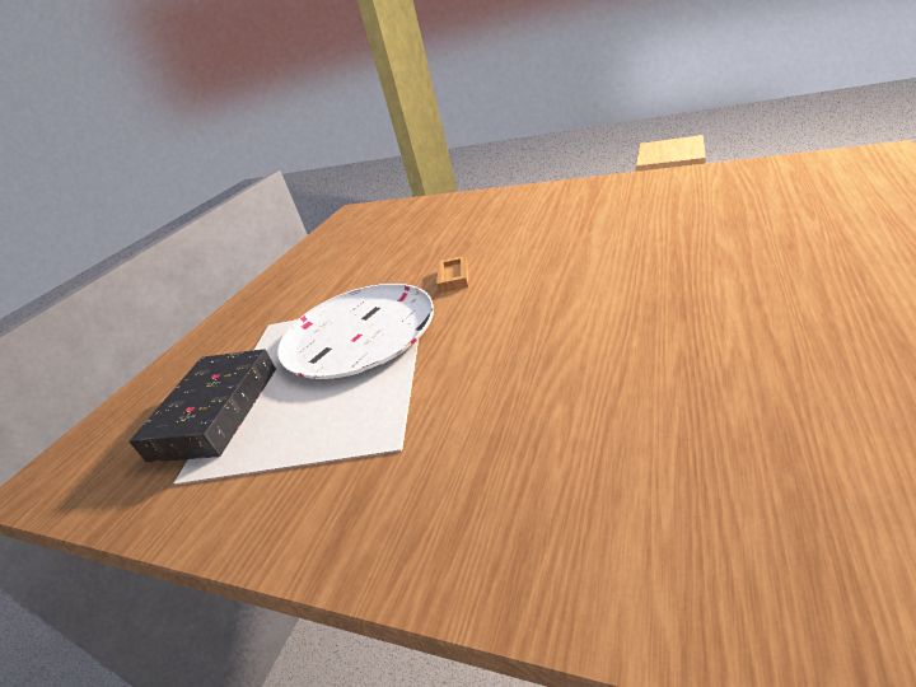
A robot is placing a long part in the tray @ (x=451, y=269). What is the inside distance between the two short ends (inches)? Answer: 2.4 inches
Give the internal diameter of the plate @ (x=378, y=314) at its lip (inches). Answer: 8.6 inches
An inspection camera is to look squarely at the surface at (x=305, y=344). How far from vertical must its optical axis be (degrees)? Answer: 1°
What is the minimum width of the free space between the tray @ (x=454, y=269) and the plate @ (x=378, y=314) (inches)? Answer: 1.1 inches
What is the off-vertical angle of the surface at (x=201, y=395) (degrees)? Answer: 90°
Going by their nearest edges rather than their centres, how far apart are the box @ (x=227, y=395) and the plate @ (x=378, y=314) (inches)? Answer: 0.4 inches
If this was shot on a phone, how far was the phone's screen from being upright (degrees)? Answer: 34°
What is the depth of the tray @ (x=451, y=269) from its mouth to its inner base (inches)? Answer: 0.3 inches
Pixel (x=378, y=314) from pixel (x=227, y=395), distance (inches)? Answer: 9.3 inches
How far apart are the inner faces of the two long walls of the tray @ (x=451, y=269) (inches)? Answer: 1.1 inches
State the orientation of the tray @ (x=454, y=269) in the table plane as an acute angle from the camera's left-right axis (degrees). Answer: 90°
